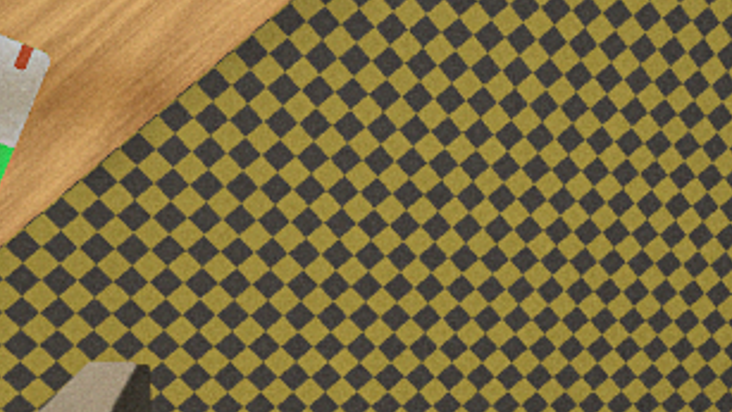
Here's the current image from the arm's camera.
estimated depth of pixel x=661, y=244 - 1.32 m
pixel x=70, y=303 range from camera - 1.21 m
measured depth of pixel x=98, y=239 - 1.20 m
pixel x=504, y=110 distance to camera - 1.23 m
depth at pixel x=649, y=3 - 1.22 m
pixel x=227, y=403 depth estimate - 1.28 m
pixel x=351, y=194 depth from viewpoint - 1.23 m
